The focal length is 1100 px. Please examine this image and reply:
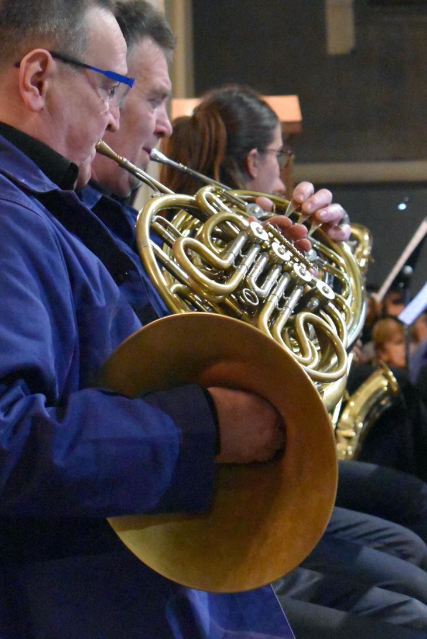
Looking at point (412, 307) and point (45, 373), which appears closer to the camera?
point (45, 373)

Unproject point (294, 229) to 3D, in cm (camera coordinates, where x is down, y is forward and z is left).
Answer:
(-16, 195, -14)

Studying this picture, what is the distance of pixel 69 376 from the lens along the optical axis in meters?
1.21

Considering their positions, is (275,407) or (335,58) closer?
(275,407)

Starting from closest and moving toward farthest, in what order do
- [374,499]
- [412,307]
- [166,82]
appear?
[166,82] < [374,499] < [412,307]

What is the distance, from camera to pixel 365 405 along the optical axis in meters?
3.15

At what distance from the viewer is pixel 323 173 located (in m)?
8.98

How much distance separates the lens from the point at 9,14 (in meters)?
1.28

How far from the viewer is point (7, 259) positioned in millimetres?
1103

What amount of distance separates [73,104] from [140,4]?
0.95 m

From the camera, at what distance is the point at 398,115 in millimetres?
9114

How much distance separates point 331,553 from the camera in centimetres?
192

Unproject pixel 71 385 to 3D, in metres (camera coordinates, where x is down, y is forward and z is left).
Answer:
(0.07, 1.21, 0.16)

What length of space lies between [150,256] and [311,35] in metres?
8.11

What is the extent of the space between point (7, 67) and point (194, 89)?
26.3 ft

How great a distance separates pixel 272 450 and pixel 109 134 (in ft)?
3.36

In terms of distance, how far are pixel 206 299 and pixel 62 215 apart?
0.91 ft

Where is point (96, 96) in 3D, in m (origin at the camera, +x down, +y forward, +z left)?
(-0.27, 1.32, 0.14)

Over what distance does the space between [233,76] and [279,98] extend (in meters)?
4.56

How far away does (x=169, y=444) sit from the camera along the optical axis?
1107 mm

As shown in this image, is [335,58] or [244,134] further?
[335,58]

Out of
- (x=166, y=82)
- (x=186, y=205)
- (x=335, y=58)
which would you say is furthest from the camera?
(x=335, y=58)

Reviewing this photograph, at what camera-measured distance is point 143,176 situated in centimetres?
171
